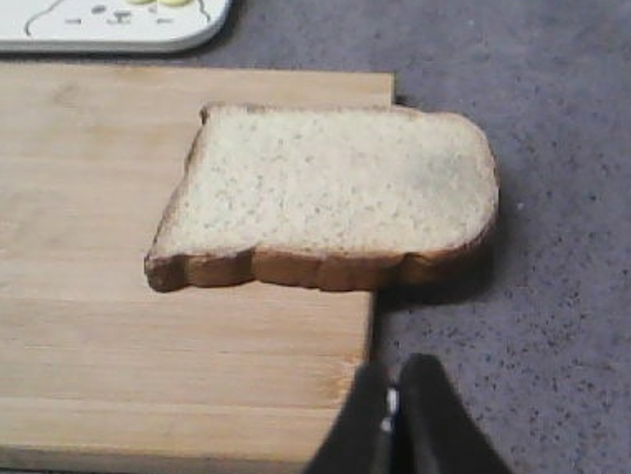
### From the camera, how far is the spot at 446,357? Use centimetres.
approximately 31.6 cm

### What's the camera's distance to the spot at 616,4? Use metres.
approximately 0.515 m

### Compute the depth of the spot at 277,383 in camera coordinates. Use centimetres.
approximately 29.3 cm

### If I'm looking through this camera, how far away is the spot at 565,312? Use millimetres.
approximately 327 mm

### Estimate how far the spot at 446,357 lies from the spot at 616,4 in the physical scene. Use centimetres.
approximately 31.8 cm

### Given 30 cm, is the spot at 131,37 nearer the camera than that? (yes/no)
no

